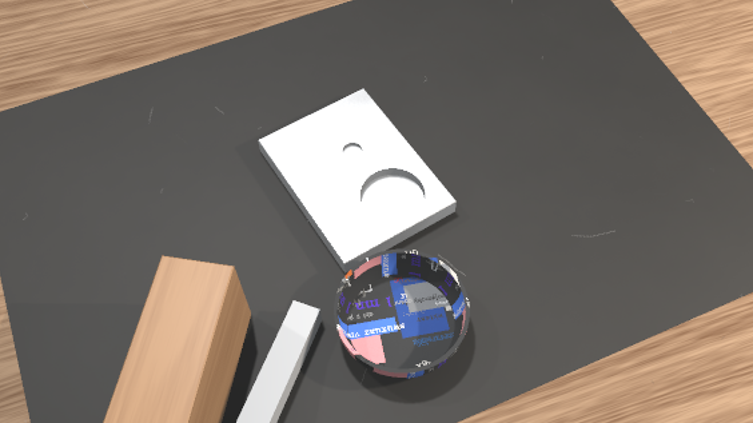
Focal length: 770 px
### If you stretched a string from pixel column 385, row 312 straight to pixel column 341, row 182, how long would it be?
0.10 m

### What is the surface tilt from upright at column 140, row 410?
90°

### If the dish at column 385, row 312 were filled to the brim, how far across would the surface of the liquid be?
0.08 m

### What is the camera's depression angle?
58°

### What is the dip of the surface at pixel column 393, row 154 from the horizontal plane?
0°

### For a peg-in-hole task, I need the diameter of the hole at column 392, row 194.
0.04 m

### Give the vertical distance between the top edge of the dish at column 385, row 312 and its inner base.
0.02 m

